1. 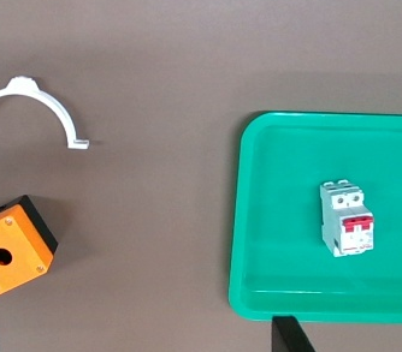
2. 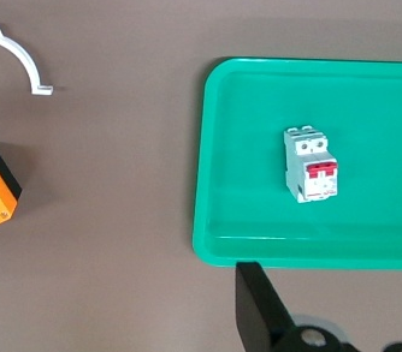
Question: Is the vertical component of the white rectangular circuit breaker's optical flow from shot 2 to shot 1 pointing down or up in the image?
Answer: Down

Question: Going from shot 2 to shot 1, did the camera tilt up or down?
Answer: Up

